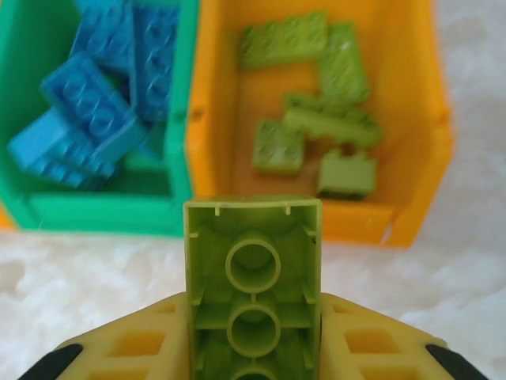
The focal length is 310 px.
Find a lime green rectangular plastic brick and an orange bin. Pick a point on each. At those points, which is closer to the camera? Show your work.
Lime green rectangular plastic brick: at (254, 247), depth ≈ 8.3 cm
Orange bin: at (231, 96), depth ≈ 20.7 cm
Comparison: 8.3 < 20.7
Closer: lime green rectangular plastic brick
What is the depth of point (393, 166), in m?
0.177
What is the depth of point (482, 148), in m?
0.212
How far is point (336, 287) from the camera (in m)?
0.202
